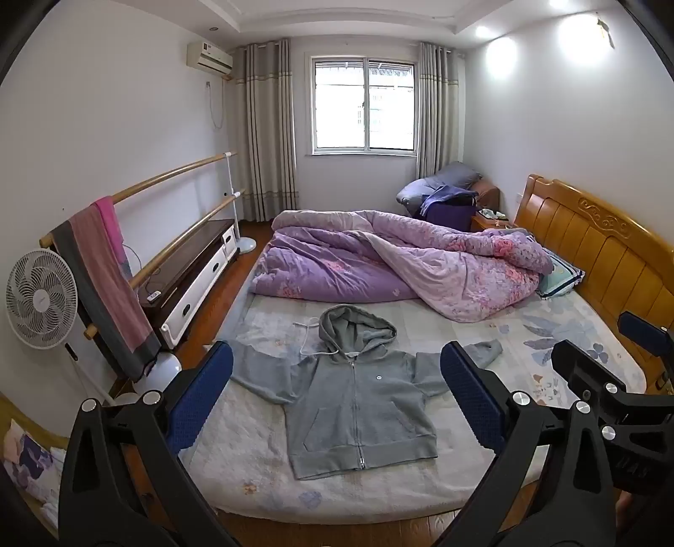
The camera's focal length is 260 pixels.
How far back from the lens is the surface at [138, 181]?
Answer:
138.0 centimetres
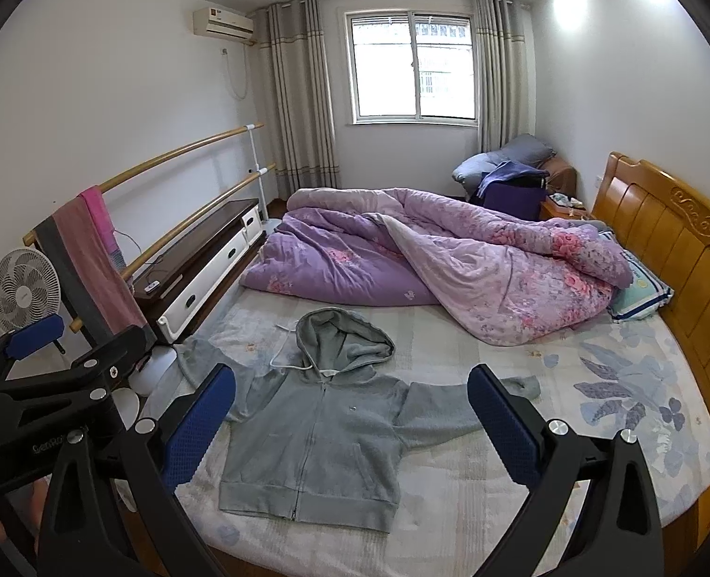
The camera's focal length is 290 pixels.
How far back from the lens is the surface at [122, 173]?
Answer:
106.9 centimetres
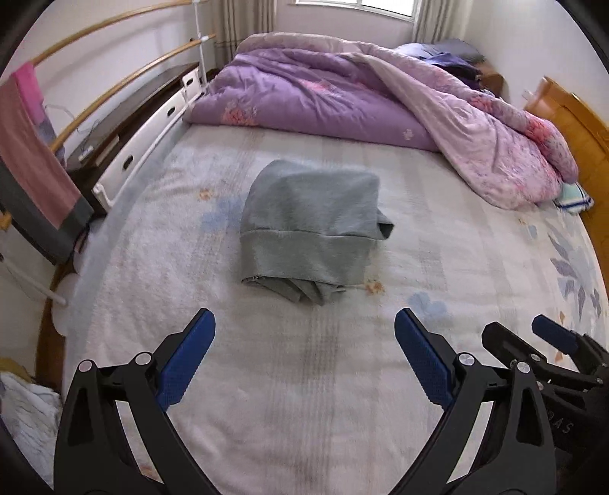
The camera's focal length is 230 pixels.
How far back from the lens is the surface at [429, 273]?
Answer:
40.4 centimetres
